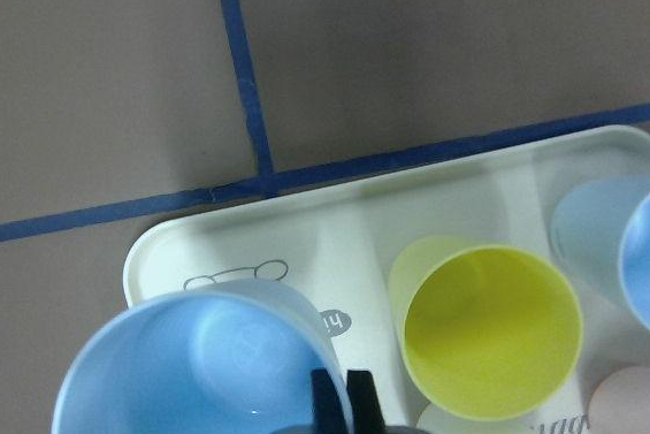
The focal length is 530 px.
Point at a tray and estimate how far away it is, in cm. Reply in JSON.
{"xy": [328, 241], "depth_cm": 29.5}
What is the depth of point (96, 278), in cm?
29.7
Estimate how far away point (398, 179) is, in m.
0.29
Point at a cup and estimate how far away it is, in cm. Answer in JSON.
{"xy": [489, 321], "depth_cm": 26.5}
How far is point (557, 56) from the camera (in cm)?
29.0
